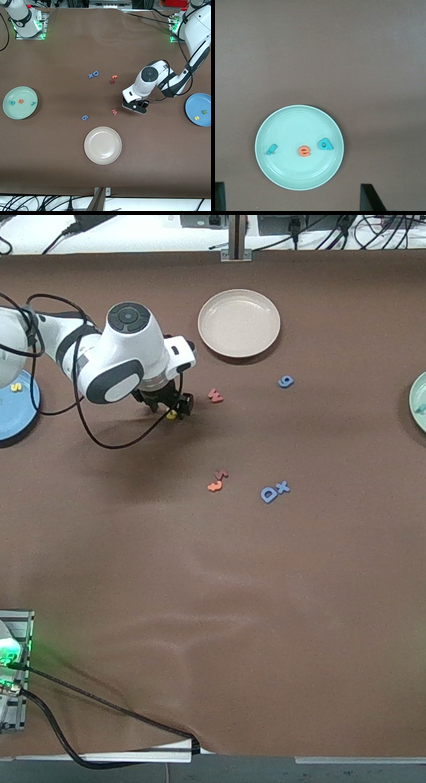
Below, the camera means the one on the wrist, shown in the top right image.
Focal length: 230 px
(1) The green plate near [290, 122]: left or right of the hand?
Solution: Pretty sure it's left.
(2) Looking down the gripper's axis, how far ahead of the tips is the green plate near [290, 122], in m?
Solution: 0.361 meters.
